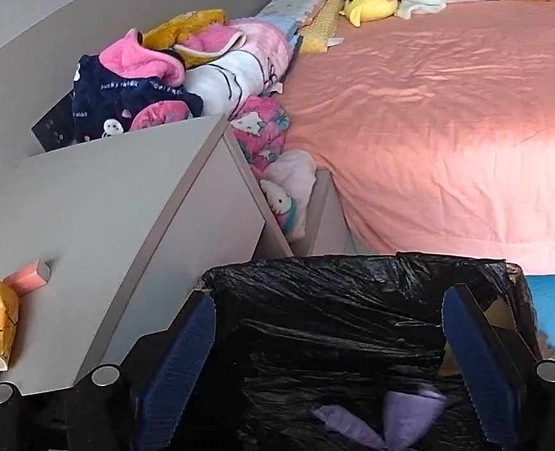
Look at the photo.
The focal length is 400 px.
What's the z-distance of the knotted purple bag at (393, 424) from the camera? I need it in centimeters. Reply in plain English.
Approximately 40.9 cm.

I need the actual distance from the point at (63, 352) to the black bag at (355, 276), not the on-screen one. I need it in centimeters. Reply in plain English.
~26.9 cm

Is the black bag at (355, 276) nearer to the camera than the pink sheet at (554, 122), or the other way round? Reply in plain English.
I'd say the black bag.

Determine the additional camera distance of the point at (364, 424) over the point at (63, 352). I need it in centimeters. Reply in plain English.
My estimate is 13.6 cm.

How do the point at (435, 69) and the point at (515, 163) compare, which is closer to the camera? Reply in plain English.
That's the point at (515, 163).

Looking at this photo, what's the depth of the point at (375, 332)? I need it in centimeters. Reply in plain English.
40.3 cm or so.

